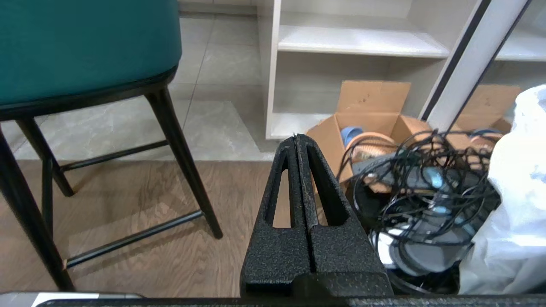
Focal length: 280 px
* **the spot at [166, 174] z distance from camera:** 100.4 centimetres
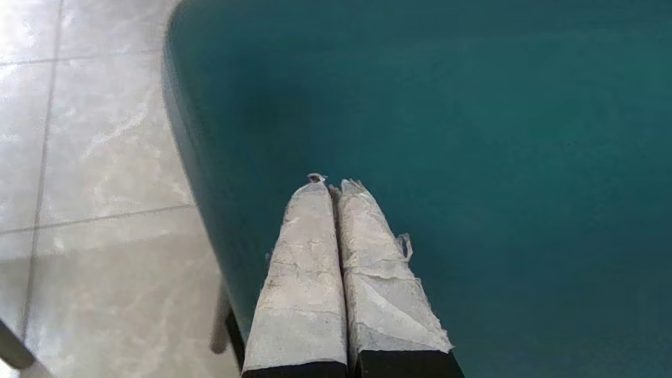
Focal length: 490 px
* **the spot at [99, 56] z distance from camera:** 130.3 centimetres
